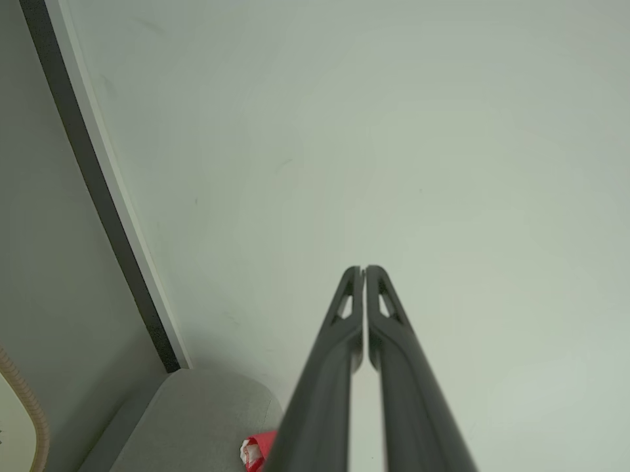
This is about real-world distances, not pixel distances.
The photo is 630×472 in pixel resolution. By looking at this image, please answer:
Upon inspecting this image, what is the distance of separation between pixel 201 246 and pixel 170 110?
25.9 centimetres

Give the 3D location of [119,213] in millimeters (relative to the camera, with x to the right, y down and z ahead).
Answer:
(-369, -42, 655)

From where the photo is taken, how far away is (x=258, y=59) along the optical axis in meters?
0.511

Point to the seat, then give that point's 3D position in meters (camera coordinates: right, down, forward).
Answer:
(198, 420), at (-0.211, 0.337, 0.593)

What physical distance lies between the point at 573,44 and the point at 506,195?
0.245 metres

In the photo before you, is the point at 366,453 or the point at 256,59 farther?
the point at 366,453

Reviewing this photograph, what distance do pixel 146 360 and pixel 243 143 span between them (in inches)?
22.89

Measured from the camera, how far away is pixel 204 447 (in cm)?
54.9

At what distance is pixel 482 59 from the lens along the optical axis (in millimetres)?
465

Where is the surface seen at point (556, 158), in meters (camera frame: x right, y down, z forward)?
(0.417, -0.136, 0.509)

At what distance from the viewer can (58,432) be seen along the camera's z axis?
0.566 m

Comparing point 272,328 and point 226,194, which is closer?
point 226,194

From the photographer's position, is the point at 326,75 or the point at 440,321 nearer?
the point at 326,75

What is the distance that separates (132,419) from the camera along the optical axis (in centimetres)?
61.8

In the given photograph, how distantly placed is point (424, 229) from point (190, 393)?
561 mm

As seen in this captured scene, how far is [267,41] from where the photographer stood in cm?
49.8

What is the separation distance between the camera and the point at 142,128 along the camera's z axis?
58.4 centimetres

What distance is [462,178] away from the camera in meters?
0.550
